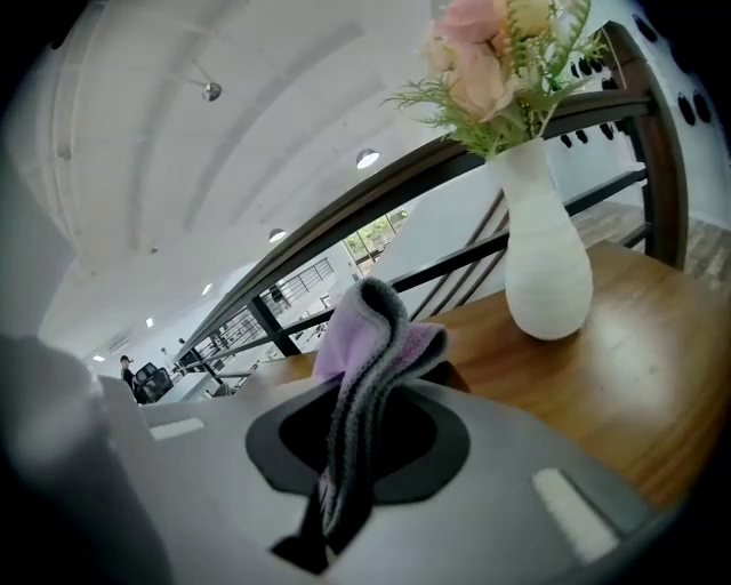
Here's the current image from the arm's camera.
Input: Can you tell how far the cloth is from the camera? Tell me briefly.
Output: 8cm.
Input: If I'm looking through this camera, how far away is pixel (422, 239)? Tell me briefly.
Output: Depth: 183cm.
